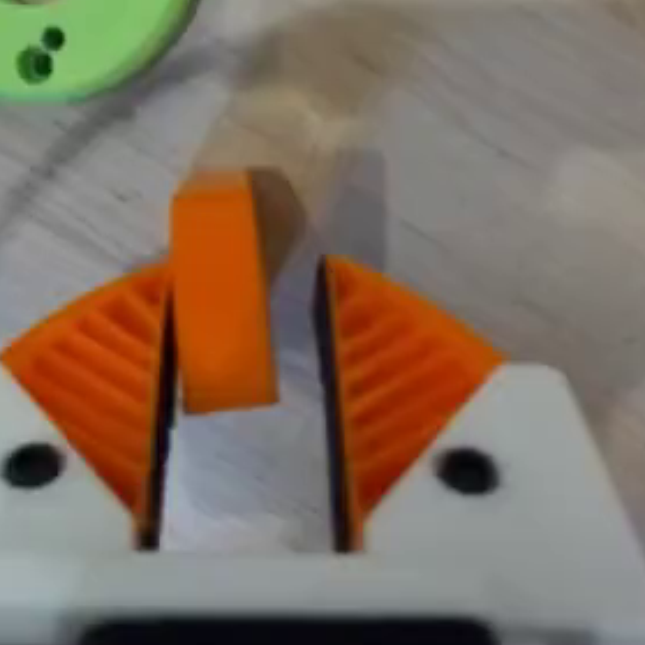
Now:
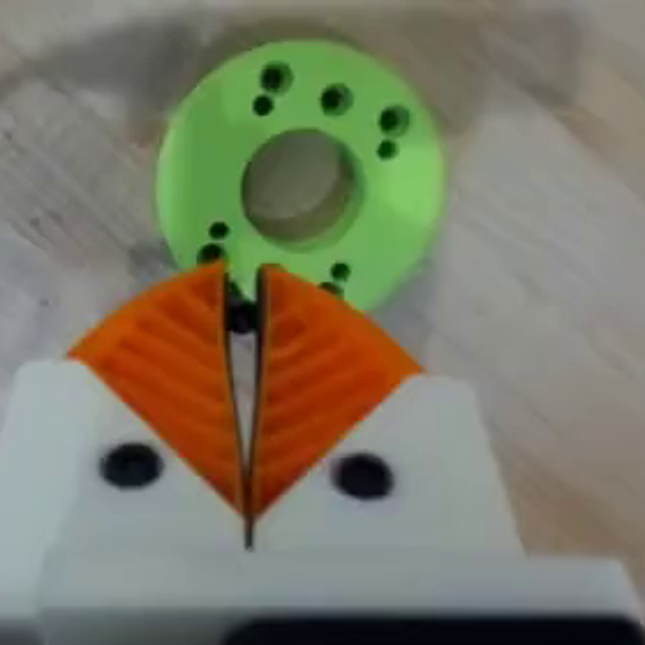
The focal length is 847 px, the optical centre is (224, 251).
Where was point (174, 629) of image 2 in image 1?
moved
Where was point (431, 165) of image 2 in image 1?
out of view
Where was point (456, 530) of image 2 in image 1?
on the gripper
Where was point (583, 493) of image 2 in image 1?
[485, 324]
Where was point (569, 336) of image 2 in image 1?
[428, 124]
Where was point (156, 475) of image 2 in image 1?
on the gripper
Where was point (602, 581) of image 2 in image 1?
on the gripper
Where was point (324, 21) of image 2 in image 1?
out of view
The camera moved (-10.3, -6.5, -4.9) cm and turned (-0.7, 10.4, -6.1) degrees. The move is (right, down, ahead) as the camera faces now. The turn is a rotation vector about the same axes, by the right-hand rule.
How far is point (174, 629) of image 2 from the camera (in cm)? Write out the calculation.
In image 1: it moved, so can't triangulate
Depth by eye ≈ 10.7 cm
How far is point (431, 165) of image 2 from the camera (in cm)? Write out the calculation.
In image 1: out of view, so can't triangulate
Depth by eye ≈ 25.7 cm
